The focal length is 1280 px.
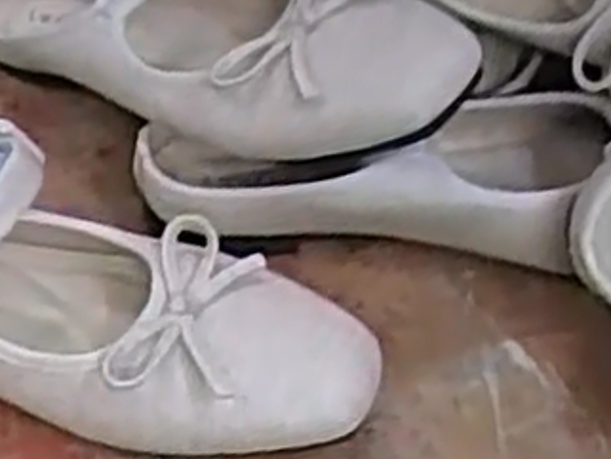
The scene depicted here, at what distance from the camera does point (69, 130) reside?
53.5 cm

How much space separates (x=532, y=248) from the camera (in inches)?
18.56

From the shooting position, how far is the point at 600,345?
46.2 centimetres

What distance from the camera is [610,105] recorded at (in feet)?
1.555

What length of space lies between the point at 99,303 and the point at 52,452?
5.6 centimetres

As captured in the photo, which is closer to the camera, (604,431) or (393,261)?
(604,431)

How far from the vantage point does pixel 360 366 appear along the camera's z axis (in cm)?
41.2

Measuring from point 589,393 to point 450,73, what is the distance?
123 mm

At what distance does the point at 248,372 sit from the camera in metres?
0.400

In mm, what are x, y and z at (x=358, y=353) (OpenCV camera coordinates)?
(17, 40, 417)

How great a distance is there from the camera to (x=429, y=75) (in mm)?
421

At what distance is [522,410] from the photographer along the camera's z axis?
44.3cm

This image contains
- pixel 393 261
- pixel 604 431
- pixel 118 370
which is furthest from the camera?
pixel 393 261

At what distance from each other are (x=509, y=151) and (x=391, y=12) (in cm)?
10.7

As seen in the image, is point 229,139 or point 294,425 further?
point 229,139

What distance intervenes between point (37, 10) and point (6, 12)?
15 mm

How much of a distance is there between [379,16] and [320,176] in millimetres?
58

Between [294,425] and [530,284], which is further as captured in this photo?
[530,284]

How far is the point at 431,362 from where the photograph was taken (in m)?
0.457

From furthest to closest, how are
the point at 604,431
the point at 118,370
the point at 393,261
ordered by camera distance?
the point at 393,261 > the point at 604,431 > the point at 118,370

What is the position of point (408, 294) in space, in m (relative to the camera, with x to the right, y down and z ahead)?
(0.038, 0.024, 0.477)

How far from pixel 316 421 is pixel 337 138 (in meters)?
0.099

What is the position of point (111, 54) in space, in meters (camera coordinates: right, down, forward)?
(-0.073, -0.066, 0.481)
